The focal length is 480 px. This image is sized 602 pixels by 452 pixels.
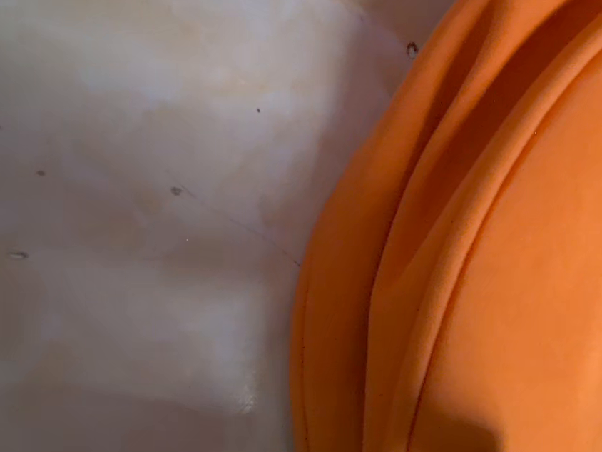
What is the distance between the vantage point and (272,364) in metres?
0.107

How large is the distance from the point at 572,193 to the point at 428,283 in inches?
1.43

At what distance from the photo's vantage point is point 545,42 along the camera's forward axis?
8.7 cm

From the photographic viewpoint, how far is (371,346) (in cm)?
9.3

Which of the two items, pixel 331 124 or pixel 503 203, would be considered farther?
pixel 331 124

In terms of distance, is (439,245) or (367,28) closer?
(439,245)

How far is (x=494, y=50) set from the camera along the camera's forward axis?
87 mm

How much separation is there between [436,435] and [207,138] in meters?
0.070

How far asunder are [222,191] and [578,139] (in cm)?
7.2

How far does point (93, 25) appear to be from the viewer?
0.289ft

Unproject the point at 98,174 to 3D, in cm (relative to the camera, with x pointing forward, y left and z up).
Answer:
(9.0, 3.5, 0.9)

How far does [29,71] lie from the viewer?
0.279ft

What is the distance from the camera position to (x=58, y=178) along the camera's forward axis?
8.8cm

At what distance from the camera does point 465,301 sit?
0.087m

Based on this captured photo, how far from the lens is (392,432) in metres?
0.087

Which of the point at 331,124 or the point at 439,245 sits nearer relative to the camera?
the point at 439,245

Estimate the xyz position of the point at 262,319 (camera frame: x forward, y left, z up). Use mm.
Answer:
(105, 7, -19)

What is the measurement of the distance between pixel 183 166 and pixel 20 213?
0.027 meters

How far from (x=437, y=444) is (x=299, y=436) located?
0.104 ft

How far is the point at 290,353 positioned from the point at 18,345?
0.161ft

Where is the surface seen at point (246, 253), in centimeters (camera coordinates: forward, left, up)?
(10.3, 1.0, -0.5)
